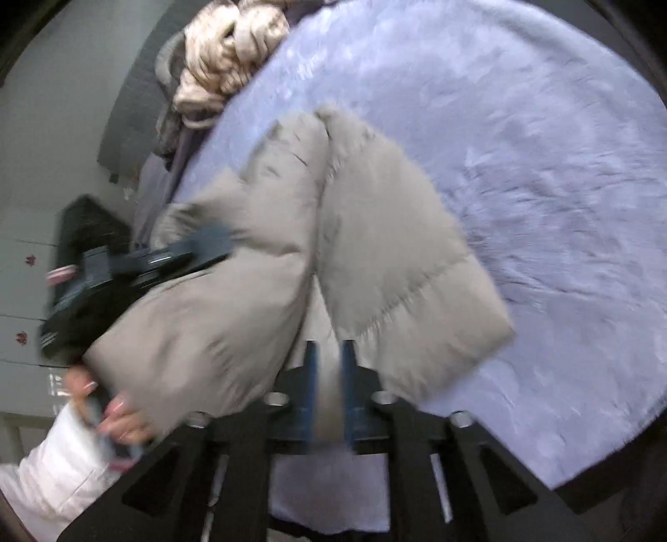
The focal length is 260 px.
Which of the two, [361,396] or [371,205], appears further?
[371,205]

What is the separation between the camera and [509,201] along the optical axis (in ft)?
0.480

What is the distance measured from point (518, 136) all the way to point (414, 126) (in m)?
0.096

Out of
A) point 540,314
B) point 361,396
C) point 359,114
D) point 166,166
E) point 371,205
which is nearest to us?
point 361,396

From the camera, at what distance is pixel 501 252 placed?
148 millimetres

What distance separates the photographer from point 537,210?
13.3cm

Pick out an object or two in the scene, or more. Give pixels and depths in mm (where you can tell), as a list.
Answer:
- bed [521,175]: 140 mm
- white sleeve [54,471]

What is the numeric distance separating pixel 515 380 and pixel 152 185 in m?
1.488

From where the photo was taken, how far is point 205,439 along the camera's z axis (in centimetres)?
6.1

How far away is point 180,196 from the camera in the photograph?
675 millimetres

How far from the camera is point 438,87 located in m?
0.174

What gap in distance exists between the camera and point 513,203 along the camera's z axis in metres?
0.144

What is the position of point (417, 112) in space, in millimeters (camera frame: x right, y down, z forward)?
(83, -160, 191)

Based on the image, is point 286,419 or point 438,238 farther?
point 438,238

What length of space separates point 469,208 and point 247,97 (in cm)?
54.6

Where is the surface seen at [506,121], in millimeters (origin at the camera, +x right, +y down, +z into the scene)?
(148, -135, 142)

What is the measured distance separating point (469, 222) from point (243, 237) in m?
0.168

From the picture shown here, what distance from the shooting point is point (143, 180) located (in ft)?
4.110
